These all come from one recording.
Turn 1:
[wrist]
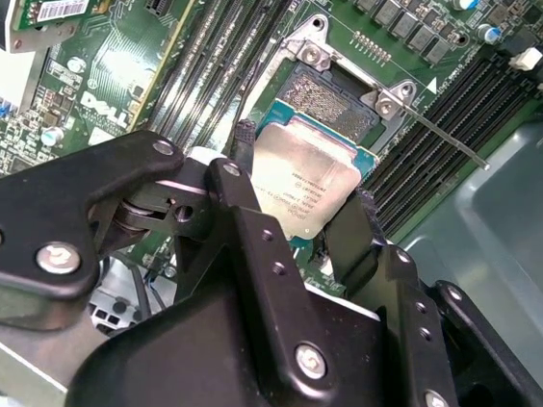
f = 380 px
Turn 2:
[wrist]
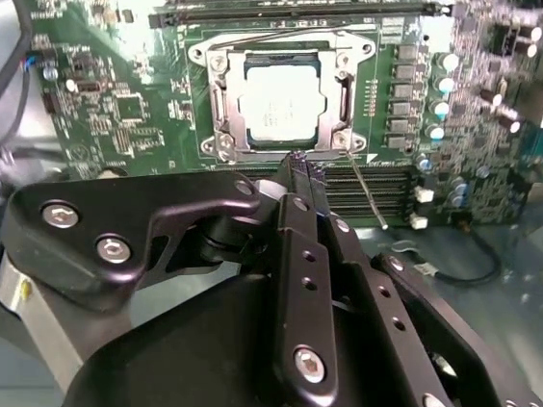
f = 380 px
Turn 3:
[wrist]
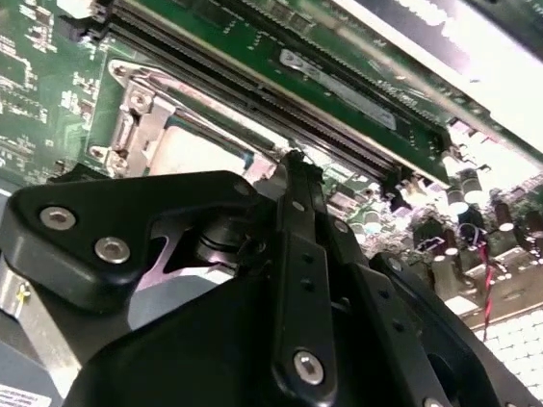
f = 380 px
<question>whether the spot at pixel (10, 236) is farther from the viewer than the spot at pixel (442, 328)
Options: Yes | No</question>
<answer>No</answer>
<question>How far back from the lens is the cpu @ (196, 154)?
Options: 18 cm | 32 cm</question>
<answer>18 cm</answer>
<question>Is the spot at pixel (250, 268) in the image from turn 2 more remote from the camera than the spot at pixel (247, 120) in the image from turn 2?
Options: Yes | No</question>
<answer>No</answer>
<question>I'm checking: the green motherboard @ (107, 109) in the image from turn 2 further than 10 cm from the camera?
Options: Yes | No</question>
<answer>Yes</answer>
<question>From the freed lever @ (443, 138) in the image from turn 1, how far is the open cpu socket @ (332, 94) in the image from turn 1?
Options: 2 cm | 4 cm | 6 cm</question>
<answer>6 cm</answer>
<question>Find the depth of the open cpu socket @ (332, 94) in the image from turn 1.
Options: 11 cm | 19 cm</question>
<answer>19 cm</answer>
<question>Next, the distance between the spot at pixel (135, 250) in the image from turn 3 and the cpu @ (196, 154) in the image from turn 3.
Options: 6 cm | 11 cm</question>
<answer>11 cm</answer>
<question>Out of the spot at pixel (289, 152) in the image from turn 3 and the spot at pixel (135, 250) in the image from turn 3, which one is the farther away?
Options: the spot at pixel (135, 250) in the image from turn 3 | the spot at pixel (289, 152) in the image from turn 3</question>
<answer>the spot at pixel (289, 152) in the image from turn 3</answer>
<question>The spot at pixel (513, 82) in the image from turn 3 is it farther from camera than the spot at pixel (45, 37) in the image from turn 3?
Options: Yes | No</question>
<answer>No</answer>
